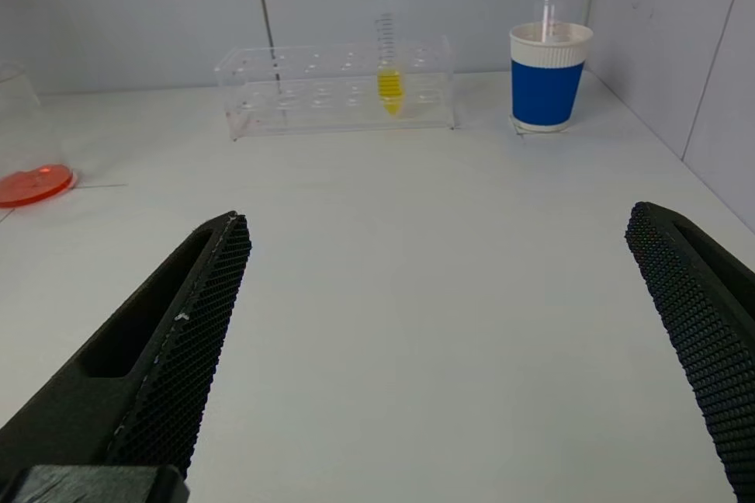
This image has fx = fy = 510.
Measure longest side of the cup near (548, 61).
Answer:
10.6 cm
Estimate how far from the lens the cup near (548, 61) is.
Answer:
46.0 cm
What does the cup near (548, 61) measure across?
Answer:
6.3 cm
